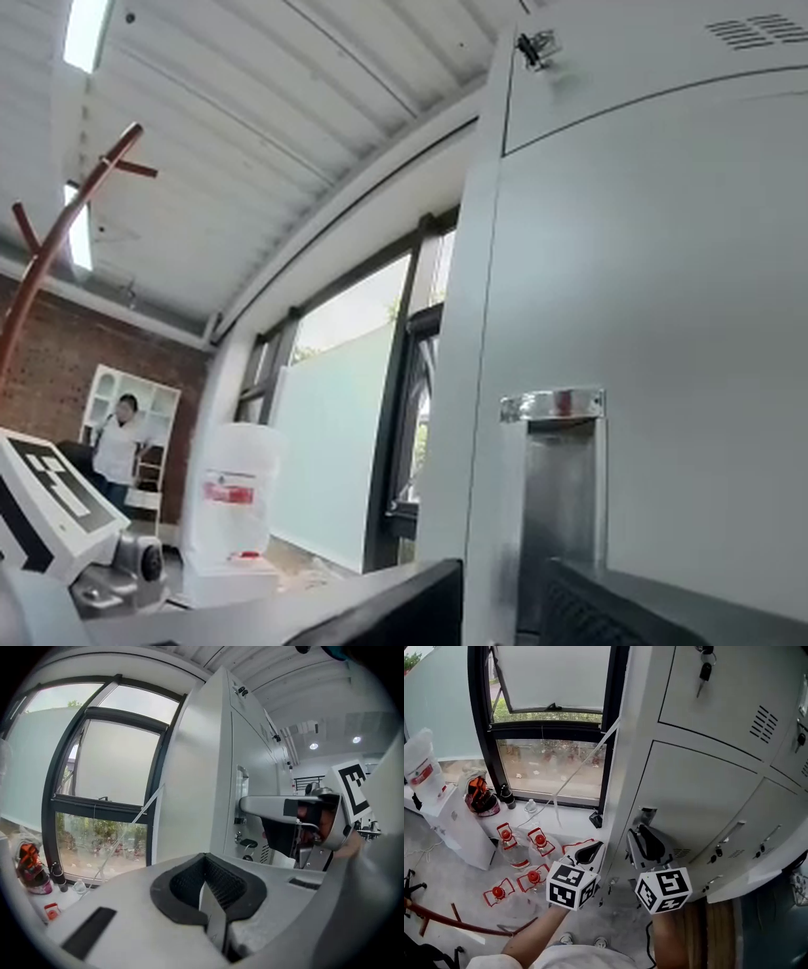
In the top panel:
Estimate the distance between the camera and the recessed handle at [557, 501].
around 85 millimeters
How much distance separates the camera from the spot at [518, 625]?
around 71 millimeters
The spot at [295, 212] and the spot at [571, 356]: which is further from the camera?
the spot at [295, 212]
Estimate how far from the lens the spot at [484, 487] is.
around 109 millimeters
How far is the recessed handle at [557, 501] from the spot at [518, 625]?
around 48 millimeters
